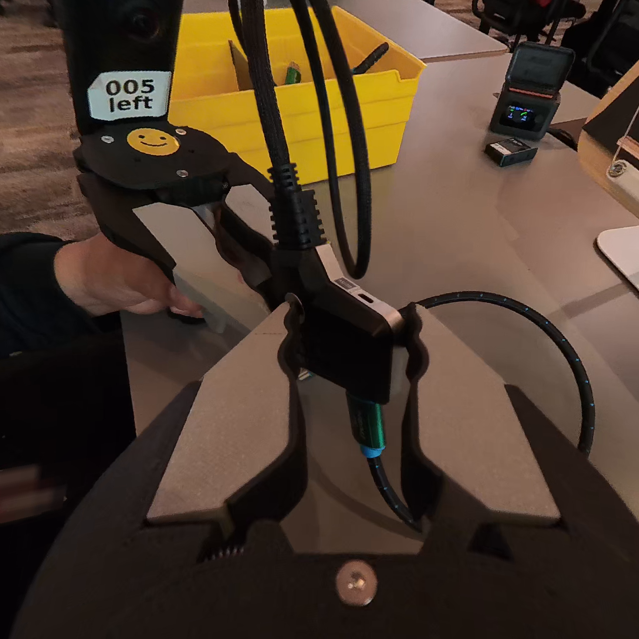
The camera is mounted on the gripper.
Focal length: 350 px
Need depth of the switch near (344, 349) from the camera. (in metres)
0.142m
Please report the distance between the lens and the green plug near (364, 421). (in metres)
0.155m
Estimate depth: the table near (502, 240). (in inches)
13.8in
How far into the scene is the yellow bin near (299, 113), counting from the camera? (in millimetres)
343mm
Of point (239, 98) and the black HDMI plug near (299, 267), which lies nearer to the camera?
the black HDMI plug near (299, 267)
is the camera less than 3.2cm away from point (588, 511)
no
